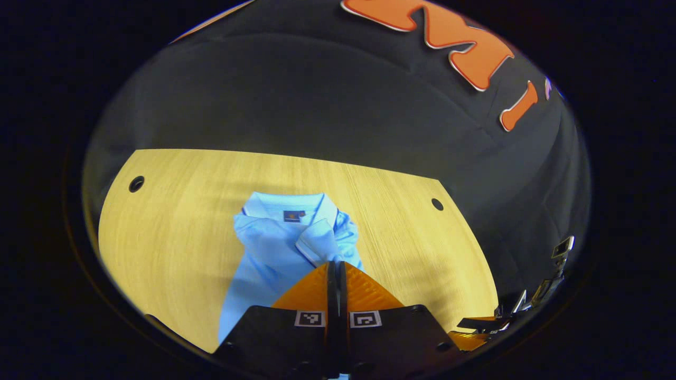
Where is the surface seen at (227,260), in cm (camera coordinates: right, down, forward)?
(-16.7, 11.4, 19.7)

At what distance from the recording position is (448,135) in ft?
1.171

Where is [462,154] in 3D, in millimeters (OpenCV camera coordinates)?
(388, -141, 409)

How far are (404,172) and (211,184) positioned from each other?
0.529 metres

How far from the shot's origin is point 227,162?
336mm

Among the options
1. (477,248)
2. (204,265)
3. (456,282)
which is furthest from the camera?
(477,248)

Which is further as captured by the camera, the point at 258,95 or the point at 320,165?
the point at 320,165

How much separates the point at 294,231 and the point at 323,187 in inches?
5.96

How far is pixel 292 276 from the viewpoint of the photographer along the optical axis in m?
0.206

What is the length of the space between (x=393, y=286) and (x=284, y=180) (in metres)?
0.326

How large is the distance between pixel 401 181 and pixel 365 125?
241mm

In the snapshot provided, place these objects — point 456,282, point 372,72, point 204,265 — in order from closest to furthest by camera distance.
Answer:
point 204,265 → point 372,72 → point 456,282

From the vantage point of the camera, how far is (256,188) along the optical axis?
0.311m

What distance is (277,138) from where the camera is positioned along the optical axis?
35.9cm

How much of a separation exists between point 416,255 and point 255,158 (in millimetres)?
451

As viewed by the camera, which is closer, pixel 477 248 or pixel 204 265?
pixel 204 265

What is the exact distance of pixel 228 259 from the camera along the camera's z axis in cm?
19.9

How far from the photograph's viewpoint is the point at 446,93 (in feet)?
0.845

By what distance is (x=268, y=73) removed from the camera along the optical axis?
20.9 cm

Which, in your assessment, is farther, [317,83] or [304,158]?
[304,158]

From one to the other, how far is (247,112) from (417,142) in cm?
41.5

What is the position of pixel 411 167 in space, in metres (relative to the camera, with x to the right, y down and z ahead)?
(0.227, -0.095, 0.479)

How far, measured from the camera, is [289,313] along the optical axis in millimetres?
63
